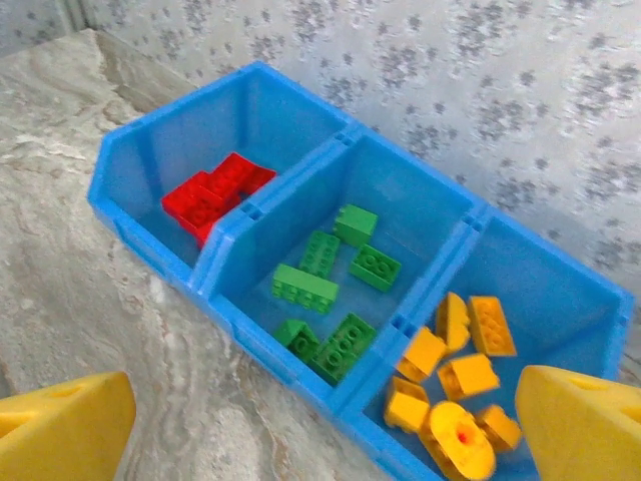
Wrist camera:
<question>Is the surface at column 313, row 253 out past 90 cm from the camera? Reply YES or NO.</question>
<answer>NO</answer>
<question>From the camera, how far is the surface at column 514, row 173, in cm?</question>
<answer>40.9 cm</answer>
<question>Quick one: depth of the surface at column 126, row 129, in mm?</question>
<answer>356 mm</answer>
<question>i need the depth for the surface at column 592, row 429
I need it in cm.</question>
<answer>6.9 cm</answer>
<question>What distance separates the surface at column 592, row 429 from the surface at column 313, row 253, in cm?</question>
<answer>36.0 cm</answer>
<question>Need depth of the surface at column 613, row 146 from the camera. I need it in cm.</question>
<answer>34.2 cm</answer>
